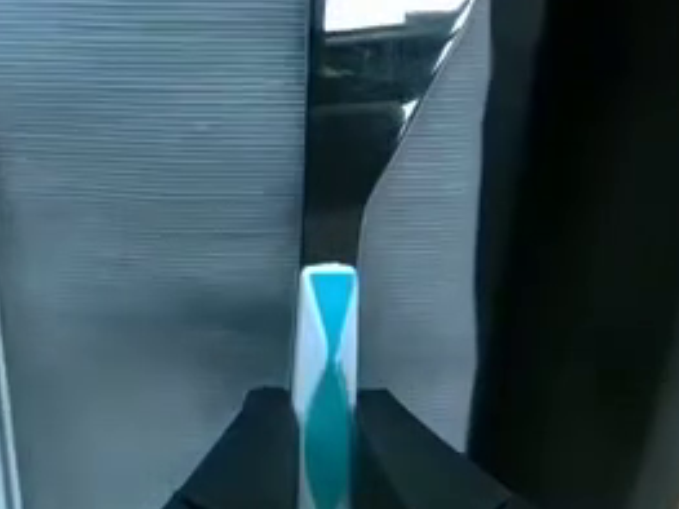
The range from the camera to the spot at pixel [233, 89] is 0.10 m.
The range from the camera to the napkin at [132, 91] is 0.10 m.
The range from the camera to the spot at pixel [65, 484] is 0.11 m.
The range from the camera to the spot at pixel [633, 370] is 0.11 m.
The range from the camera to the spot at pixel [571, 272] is 0.12 m.
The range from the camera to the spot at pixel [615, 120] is 0.11 m.
